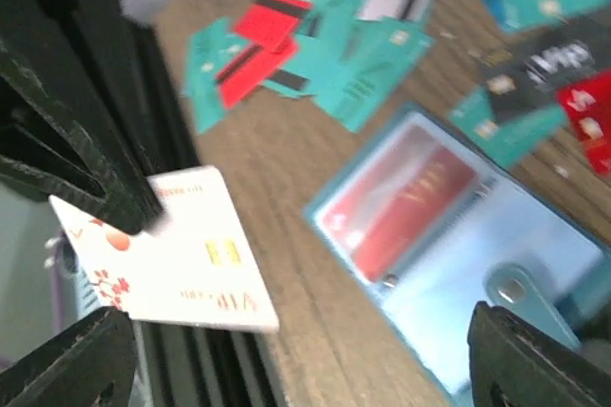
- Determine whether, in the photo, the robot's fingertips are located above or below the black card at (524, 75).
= below
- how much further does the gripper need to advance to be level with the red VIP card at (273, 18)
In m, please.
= 0.40
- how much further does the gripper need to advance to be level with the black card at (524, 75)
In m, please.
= 0.21
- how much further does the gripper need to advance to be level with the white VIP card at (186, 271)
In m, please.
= 0.05
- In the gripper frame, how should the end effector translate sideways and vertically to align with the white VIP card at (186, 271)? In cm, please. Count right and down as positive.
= -4, 3
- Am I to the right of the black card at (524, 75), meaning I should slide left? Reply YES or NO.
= NO
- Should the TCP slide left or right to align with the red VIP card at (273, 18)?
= left
